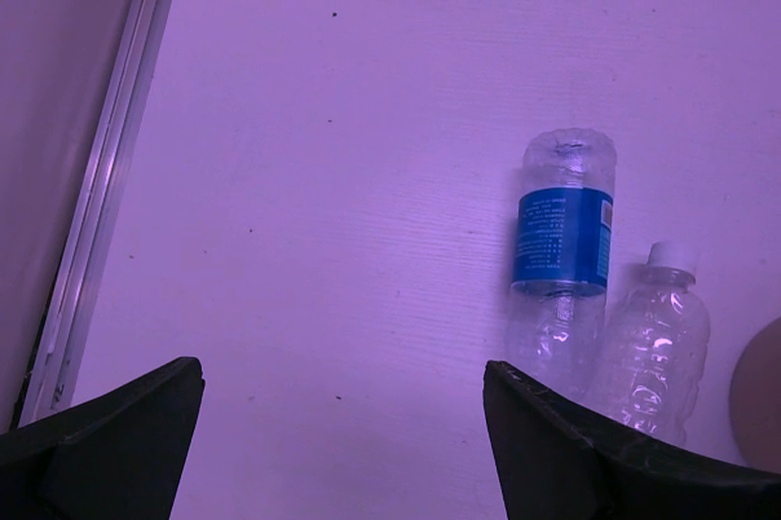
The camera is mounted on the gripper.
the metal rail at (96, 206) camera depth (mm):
466
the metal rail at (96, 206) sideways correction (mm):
left: 238
